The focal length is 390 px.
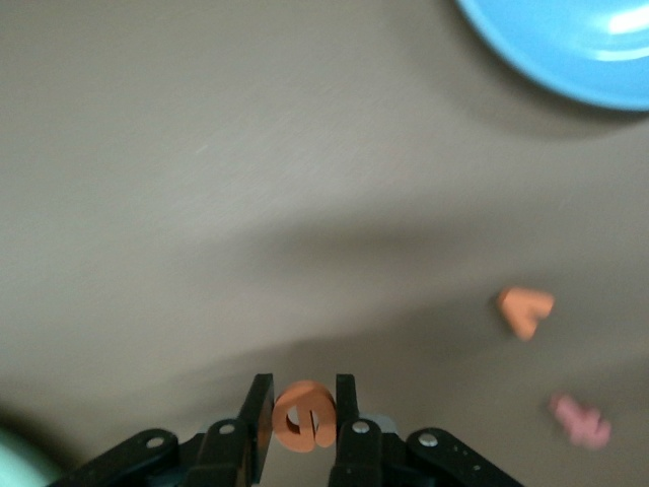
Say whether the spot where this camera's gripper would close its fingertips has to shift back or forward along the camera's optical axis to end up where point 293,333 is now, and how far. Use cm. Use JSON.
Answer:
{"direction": "forward", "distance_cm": 4.6}

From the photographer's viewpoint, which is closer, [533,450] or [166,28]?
[166,28]

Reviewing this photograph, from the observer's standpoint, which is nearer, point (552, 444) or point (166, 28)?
point (166, 28)

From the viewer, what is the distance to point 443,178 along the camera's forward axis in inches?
7.93

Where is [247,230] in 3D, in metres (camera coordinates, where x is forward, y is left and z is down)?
(0.204, 0.041, -0.009)

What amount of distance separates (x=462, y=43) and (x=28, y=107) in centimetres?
22.1

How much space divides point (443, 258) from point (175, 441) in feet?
0.490

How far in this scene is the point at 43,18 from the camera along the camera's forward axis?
0.193 m

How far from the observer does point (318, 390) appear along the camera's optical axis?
0.152 metres

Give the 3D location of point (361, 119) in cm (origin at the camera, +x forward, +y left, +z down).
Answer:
(19.8, -1.7, -6.5)

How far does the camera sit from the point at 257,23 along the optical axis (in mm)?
193

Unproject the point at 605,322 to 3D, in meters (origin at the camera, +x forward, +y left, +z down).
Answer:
(0.209, -0.150, 0.040)

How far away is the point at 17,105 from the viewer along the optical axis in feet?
0.648

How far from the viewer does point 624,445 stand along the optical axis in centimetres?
21.7

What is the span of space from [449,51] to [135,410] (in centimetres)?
25.2

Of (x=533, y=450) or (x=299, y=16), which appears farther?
(x=533, y=450)

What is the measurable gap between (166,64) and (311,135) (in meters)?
0.081

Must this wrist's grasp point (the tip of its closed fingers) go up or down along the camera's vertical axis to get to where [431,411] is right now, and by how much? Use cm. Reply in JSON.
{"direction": "down", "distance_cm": 2.8}

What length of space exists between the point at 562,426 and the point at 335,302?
0.474ft

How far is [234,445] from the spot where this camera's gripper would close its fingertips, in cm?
6.0

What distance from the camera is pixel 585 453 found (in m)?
0.217

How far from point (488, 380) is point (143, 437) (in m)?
0.175

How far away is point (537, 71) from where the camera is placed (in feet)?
0.569

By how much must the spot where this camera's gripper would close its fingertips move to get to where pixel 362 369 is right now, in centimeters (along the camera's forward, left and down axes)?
(4.8, -2.9, 0.4)

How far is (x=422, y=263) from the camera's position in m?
0.206
